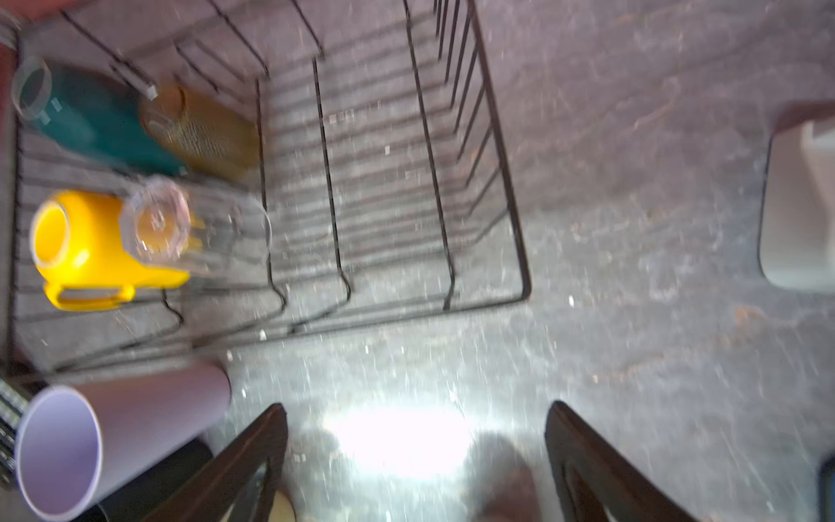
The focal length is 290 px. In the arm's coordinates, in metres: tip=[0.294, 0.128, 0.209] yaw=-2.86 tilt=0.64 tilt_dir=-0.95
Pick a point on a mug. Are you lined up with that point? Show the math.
Mug: pixel (79, 258)
Going straight down, the gripper lands at: (462, 340)
Offset right in the image ≈ -0.298 m
Offset up in the image ≈ 0.064 m
Image right, in the arm's axes = (cos(yaw), sin(yaw)) = (cos(-2.86), sin(-2.86)) = (-0.961, -0.278)
Image up, in the arm's axes = (-sin(yaw), cos(yaw)) = (0.278, -0.961)
Move = offset right · image right + offset up · image up = -0.298 · (-0.961, -0.278) + 0.064 · (0.278, -0.961) = (0.304, 0.021) m
Target = tip + move = (0.294, 0.128) + (0.304, 0.021) = (0.598, 0.149) m
Length of the move = √(0.304² + 0.021²) = 0.305 m
Lined up (within 0.02 m)? 0.305 ≥ 0.02, so no
